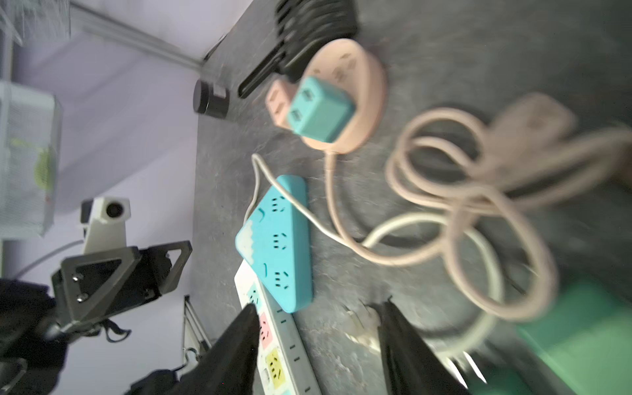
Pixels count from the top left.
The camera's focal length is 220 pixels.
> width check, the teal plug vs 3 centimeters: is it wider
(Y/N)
Y
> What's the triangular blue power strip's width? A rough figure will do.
The triangular blue power strip: about 12 centimeters.
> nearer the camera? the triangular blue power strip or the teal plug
The closer one is the teal plug.
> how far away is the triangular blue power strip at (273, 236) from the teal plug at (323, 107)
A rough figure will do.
approx 16 centimeters
